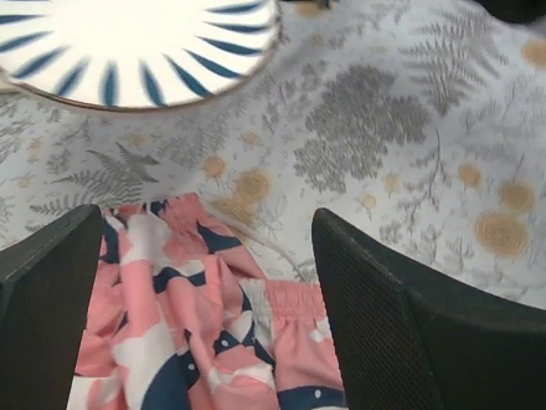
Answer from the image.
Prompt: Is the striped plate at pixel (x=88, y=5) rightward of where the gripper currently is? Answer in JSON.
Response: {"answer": false}

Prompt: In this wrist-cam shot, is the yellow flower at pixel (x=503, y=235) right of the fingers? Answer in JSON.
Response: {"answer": true}

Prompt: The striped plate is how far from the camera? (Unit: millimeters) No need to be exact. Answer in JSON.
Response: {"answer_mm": 320}

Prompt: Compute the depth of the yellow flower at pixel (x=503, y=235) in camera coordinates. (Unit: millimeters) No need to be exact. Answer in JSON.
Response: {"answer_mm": 387}

